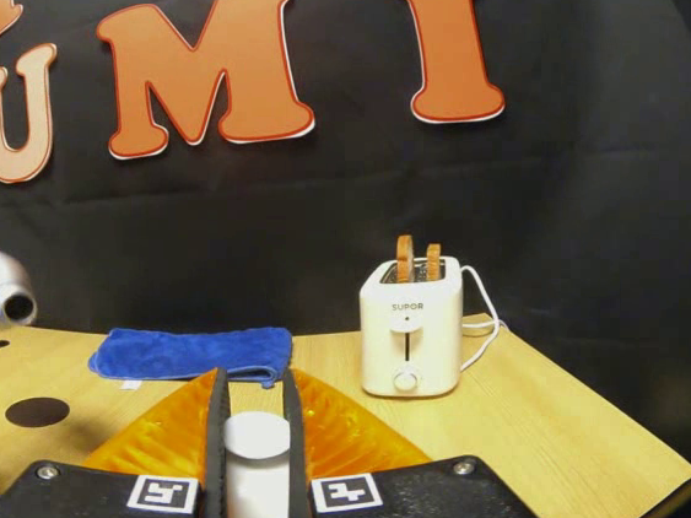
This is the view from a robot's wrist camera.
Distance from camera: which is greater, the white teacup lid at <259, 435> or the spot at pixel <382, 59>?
The spot at pixel <382, 59>.

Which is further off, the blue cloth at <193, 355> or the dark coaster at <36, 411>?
The blue cloth.

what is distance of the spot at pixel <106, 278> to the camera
64.7 centimeters.

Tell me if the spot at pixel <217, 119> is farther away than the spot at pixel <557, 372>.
Yep.

